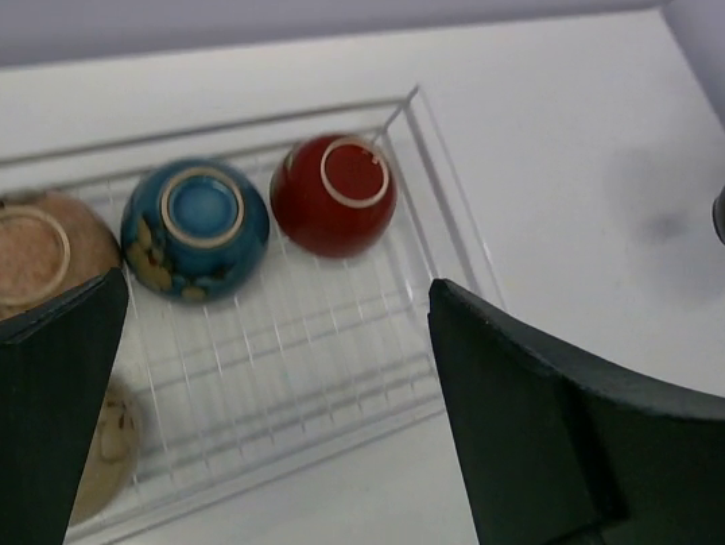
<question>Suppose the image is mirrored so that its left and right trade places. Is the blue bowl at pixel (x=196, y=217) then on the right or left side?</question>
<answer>Right.</answer>
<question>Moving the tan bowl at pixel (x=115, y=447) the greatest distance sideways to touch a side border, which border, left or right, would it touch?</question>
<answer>Right.</answer>
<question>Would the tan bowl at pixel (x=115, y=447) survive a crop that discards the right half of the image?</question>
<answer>Yes.</answer>
